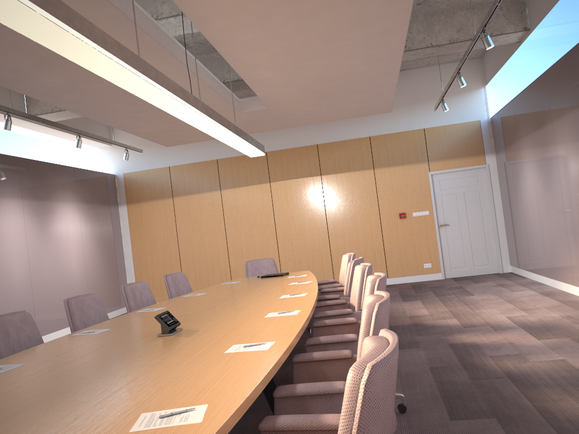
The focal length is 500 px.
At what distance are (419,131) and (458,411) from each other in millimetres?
7546

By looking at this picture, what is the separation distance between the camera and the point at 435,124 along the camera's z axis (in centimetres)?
1004

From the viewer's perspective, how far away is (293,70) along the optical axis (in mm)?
5607

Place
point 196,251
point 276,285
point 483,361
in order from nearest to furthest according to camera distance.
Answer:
point 483,361, point 276,285, point 196,251

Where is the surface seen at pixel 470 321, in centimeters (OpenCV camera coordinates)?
(215, 124, 594)

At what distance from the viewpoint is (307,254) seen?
10.4 m

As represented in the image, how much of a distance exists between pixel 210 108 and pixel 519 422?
344cm

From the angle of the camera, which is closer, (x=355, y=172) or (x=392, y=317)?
(x=392, y=317)

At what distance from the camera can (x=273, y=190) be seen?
1054 cm

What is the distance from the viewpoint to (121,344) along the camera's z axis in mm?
3116

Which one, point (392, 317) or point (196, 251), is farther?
point (196, 251)

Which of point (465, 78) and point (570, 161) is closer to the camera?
point (570, 161)

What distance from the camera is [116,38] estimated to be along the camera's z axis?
4.19 m

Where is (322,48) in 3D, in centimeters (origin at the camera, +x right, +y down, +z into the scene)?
(33, -169, 503)

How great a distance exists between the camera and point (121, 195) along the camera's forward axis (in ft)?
36.4

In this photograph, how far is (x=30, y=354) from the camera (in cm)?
315

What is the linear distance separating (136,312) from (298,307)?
171 centimetres

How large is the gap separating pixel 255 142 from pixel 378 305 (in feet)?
14.4

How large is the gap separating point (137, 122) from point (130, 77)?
4.08 metres

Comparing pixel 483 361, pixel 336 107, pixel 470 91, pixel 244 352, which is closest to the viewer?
pixel 244 352

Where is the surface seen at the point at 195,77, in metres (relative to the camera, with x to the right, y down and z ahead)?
(-1.01, -1.51, 5.43)

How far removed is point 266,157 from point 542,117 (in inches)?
211

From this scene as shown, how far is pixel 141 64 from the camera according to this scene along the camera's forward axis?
3.19m
